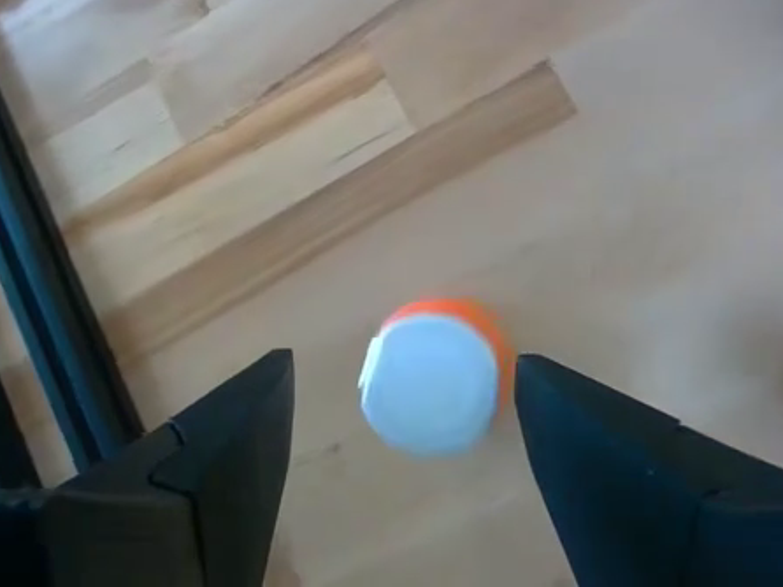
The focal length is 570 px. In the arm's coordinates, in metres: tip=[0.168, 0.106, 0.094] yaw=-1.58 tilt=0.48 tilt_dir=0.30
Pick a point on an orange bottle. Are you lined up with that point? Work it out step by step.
Orange bottle: at (436, 376)
Spot straight below the gripper: (407, 375)
Offset right in the image ≈ 0.005 m
Offset up in the image ≈ -0.001 m
Image right, in the arm's axes = (cos(yaw), sin(yaw)) = (cos(-1.58), sin(-1.58)) = (-0.009, -1.000)
Image up, in the arm's axes = (-sin(yaw), cos(yaw)) = (1.000, -0.009)
Move = offset right × image right + offset up × image up = 0.005 × (-0.009, -1.000) + (-0.001) × (1.000, -0.009) = (-0.001, -0.005) m
Goal = tip + move = (0.168, 0.106) + (-0.001, -0.005) = (0.167, 0.101) m
Length of the move = √((-0.001)² + (-0.005)²) = 0.005 m
Lined up (within 0.02 m)? 0.005 < 0.02, so yes
